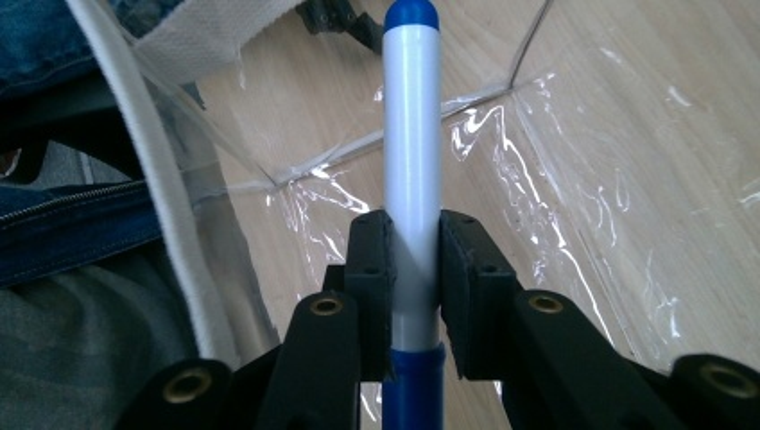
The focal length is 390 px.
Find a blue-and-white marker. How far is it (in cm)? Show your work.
Pixel: (413, 393)
Edge pixels: (391, 215), (438, 215)
Size in pixels = 438 − 391 = 47 px
True size ≈ 1.3 cm
Depth = focal length × true size ÷ size in pixels = 390 × 1.3 ÷ 47 = 10.8 cm
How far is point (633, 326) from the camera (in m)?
0.259
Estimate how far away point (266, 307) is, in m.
0.284
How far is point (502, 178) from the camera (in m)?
0.288
